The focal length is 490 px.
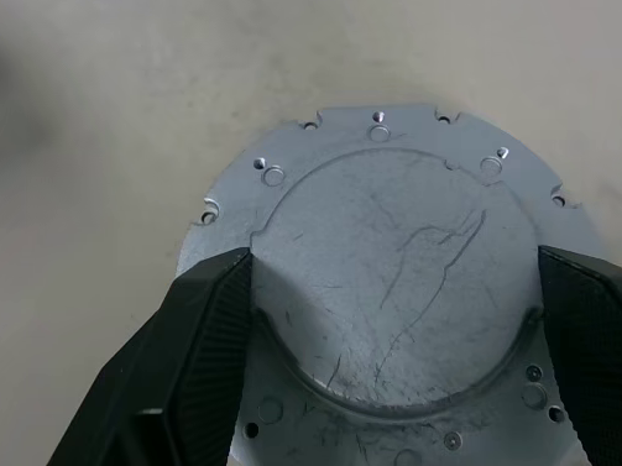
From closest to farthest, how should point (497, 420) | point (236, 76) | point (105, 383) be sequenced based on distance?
point (105, 383) → point (497, 420) → point (236, 76)

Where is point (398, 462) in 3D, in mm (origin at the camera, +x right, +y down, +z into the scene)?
(15, 39, 82)

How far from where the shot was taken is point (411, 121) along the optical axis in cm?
10.9

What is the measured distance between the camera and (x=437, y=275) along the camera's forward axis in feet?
0.304

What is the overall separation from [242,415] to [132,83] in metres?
0.127

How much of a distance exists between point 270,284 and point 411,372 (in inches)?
1.21

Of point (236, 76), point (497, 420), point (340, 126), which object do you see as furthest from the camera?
point (236, 76)

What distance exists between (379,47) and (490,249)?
0.106 meters

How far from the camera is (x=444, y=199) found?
0.323 ft

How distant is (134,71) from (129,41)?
1.4 centimetres

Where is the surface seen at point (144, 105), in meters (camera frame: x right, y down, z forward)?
(-0.057, -0.043, 0.167)

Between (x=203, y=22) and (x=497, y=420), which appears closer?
(x=497, y=420)

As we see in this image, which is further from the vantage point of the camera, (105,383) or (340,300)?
(340,300)

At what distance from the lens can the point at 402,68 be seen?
0.553ft

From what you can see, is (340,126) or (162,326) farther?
(340,126)

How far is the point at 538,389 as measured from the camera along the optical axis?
0.283 ft

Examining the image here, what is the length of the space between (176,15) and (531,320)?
16.1 cm

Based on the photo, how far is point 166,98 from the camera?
168 mm

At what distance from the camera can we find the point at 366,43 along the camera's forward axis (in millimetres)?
173

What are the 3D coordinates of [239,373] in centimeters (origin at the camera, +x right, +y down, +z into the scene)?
(-1.2, 2.4, 8.6)

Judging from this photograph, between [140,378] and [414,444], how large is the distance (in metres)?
0.048

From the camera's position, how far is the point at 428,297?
3.60 inches

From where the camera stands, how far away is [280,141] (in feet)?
0.362
